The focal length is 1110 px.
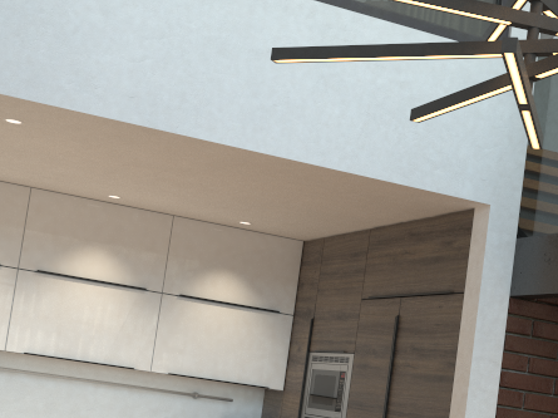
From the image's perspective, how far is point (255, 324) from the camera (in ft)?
22.3

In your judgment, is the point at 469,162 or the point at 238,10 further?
the point at 469,162

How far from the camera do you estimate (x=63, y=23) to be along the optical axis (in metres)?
4.40

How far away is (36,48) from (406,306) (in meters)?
2.31

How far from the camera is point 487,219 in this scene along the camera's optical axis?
16.7ft

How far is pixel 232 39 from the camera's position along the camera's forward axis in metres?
4.67

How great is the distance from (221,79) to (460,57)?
2.56 m

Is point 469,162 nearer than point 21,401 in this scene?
Yes

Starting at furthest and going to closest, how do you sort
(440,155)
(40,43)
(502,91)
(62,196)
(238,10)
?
(62,196)
(440,155)
(238,10)
(40,43)
(502,91)

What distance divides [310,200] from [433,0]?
3552 mm

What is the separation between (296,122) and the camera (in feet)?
15.6

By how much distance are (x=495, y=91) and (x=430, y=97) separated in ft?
9.43

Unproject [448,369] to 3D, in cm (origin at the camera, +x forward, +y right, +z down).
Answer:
(513, 79, 74)

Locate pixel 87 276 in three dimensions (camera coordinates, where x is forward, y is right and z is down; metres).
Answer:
(6.43, -1.11, 0.39)

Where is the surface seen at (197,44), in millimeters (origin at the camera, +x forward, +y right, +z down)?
(4612, -334, -669)

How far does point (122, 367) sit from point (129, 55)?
250 centimetres

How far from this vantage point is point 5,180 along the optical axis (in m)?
6.26

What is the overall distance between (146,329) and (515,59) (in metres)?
4.95

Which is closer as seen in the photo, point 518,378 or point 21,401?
point 518,378

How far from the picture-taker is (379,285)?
5.93 m

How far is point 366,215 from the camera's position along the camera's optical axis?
5787 mm

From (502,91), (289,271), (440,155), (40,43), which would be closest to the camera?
(502,91)

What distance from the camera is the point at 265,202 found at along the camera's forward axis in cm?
583
